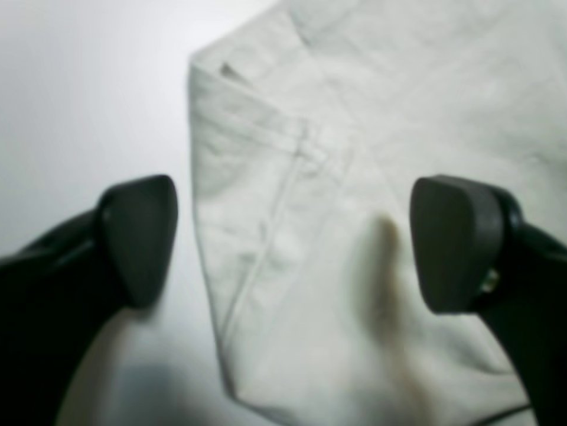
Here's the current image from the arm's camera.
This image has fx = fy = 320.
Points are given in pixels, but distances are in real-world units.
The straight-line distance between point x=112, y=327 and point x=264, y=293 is 2 inches.
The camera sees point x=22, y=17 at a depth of 4 inches.
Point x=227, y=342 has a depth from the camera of 5 inches.
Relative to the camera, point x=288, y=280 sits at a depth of 5 inches.
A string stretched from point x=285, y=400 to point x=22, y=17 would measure 6 inches.
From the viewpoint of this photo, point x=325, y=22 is 5 inches away.
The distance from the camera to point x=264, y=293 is 5 inches.
